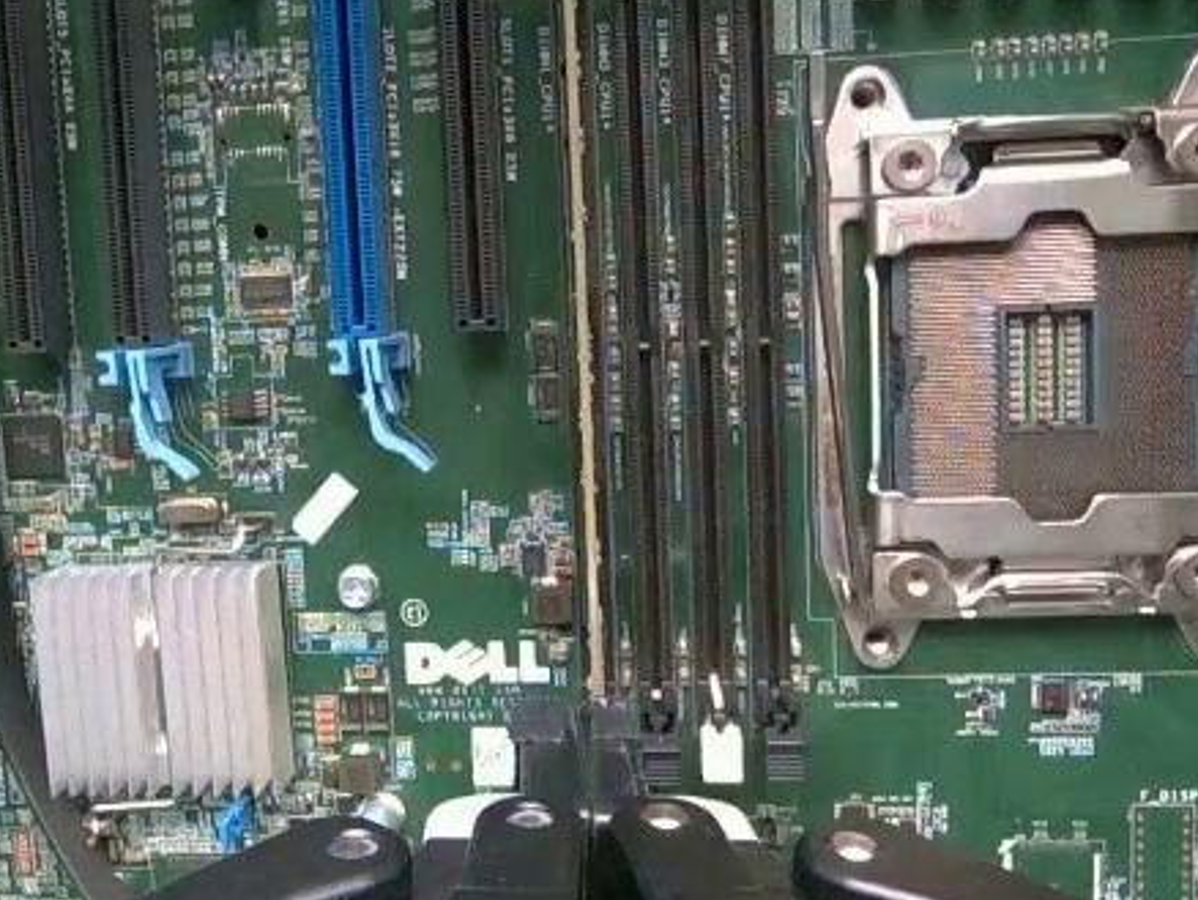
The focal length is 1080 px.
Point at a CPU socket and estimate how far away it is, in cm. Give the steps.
Pixel: (1048, 313)
Opposite edges: (1042, 117), (1062, 615)
Size in the image = √((1062 − 1042)² + (615 − 117)²) = 498 px
True size ≈ 8.2 cm
Depth = focal length × true size ÷ size in the image = 1080 × 8.2 ÷ 498 = 17.8 cm
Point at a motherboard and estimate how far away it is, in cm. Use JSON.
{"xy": [660, 222], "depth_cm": 18.5}
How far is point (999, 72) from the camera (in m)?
0.18
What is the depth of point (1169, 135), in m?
0.17
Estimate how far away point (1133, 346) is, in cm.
17.7
